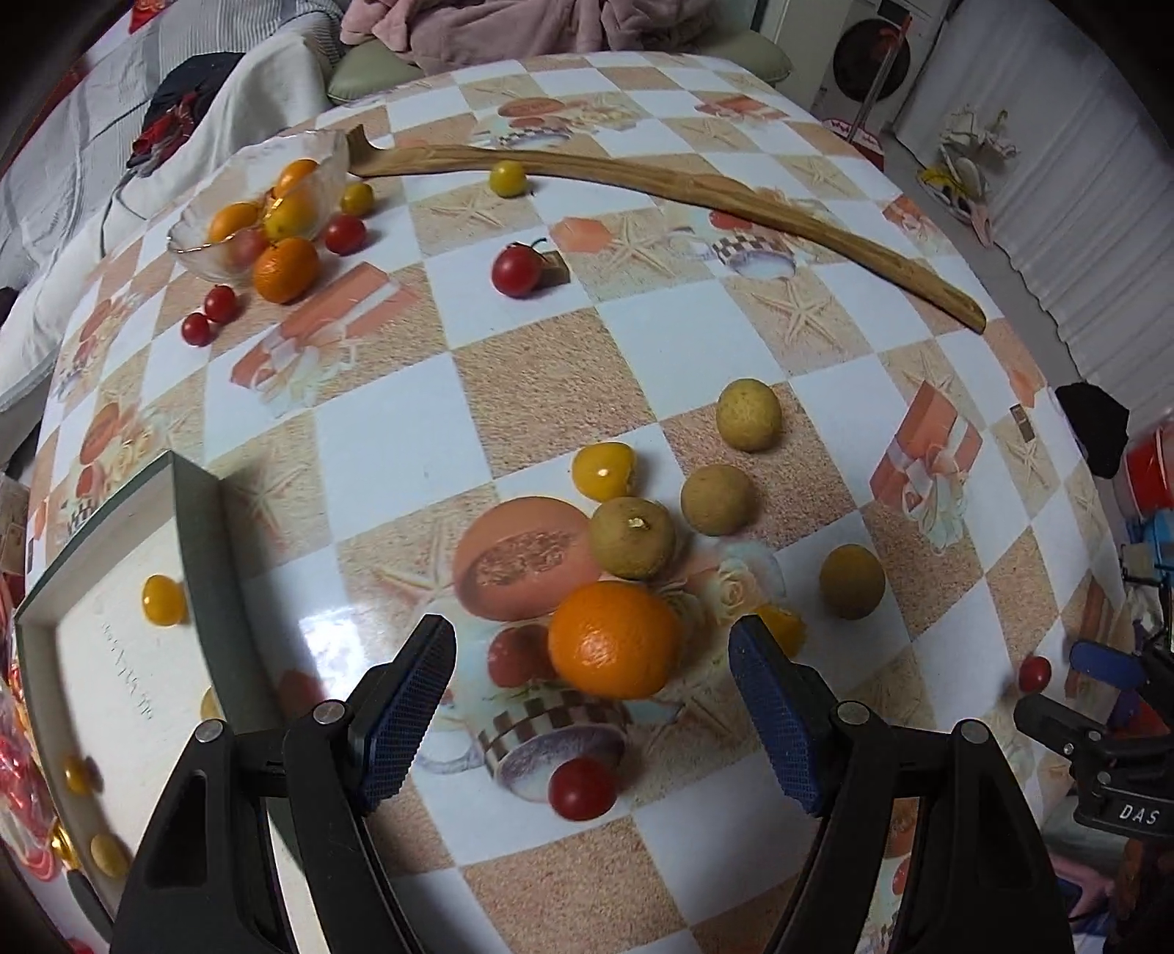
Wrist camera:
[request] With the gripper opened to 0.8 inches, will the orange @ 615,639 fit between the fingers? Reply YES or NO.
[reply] NO
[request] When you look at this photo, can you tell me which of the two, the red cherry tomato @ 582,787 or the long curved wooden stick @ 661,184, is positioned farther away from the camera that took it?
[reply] the long curved wooden stick
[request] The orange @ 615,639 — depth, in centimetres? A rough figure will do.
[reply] 11 centimetres
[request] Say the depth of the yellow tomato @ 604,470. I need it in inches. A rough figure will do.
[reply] 6 inches
